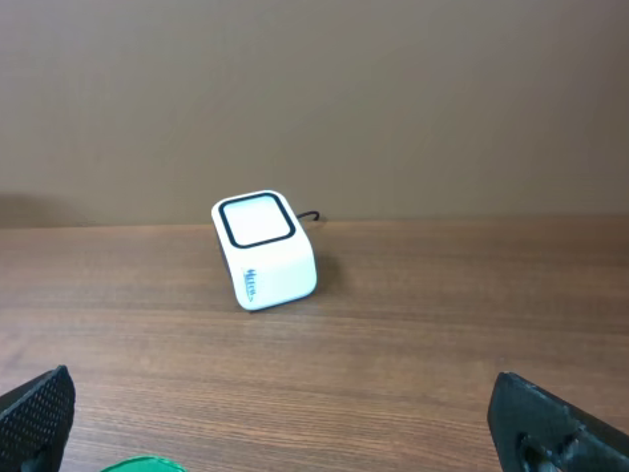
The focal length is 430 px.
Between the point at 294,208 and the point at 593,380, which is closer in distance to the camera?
the point at 593,380

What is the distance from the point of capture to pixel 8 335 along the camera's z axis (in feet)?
1.444

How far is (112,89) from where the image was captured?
0.594 m

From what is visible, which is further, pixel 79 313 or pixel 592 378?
pixel 79 313

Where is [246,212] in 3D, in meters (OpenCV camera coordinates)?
(-0.077, -0.027, 0.480)

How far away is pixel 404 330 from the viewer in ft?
1.319

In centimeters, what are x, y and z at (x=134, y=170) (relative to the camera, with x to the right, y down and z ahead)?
(-27.9, -10.1, 64.9)

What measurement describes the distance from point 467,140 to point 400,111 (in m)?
0.092

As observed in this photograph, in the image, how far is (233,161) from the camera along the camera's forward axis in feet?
2.036

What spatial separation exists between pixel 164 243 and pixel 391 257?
12.77 inches

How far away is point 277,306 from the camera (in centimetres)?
45.2

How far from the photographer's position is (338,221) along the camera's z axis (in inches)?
24.95

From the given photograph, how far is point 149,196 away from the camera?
667 mm

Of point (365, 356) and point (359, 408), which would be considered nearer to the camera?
point (359, 408)

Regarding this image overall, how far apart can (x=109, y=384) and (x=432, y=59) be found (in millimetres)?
494

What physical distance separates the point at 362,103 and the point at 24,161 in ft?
1.806

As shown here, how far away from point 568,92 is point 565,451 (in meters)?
0.554

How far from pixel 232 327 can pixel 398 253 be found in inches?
8.80

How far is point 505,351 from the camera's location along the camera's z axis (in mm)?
368

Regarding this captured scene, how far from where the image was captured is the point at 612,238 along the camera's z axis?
0.523 metres

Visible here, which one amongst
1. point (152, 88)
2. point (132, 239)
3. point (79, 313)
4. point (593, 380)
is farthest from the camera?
point (132, 239)

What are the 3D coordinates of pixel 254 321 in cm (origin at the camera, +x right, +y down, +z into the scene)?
(-6.1, 8.6, 43.1)

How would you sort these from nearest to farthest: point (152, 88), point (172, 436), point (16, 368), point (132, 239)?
1. point (172, 436)
2. point (16, 368)
3. point (152, 88)
4. point (132, 239)
